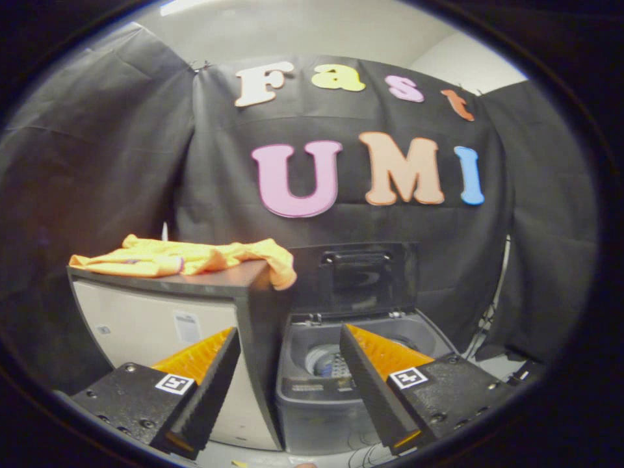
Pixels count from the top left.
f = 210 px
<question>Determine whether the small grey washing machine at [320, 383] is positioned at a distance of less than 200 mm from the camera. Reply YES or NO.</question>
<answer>NO</answer>
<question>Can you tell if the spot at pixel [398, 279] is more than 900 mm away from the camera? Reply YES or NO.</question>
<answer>NO</answer>
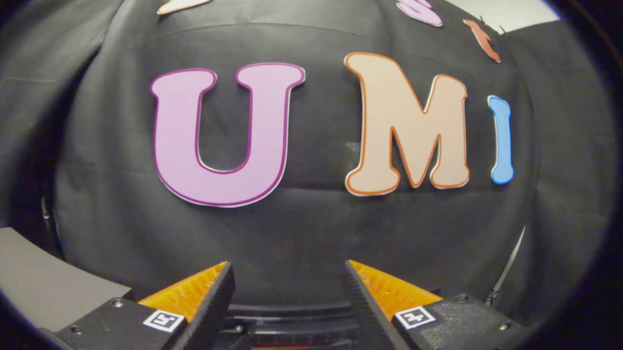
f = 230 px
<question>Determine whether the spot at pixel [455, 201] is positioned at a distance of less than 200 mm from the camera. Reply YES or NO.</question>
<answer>NO</answer>
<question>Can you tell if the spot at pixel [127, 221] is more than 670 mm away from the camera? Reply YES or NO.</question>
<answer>NO</answer>
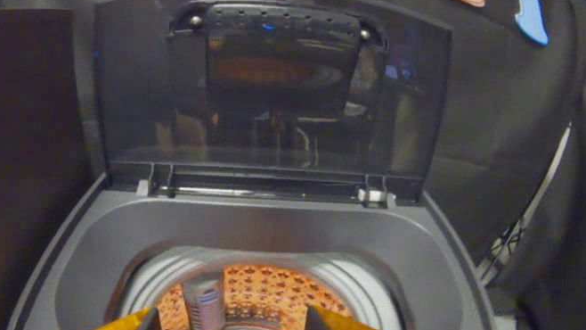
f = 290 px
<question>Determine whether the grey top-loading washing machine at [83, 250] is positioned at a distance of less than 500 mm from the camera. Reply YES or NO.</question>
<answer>YES</answer>
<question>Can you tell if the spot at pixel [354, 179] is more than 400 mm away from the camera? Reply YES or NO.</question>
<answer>NO</answer>
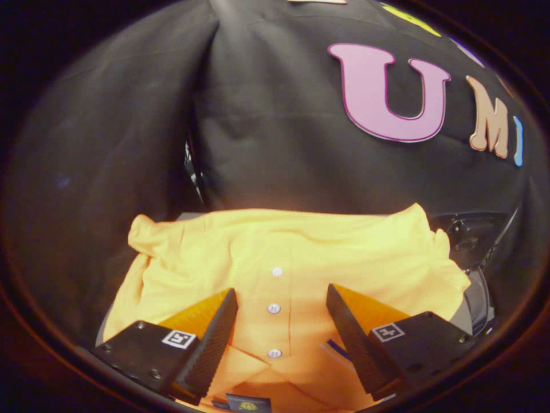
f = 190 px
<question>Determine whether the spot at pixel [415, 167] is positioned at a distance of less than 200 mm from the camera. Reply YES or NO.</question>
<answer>NO</answer>
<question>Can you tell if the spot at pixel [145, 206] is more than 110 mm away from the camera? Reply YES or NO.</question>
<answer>YES</answer>
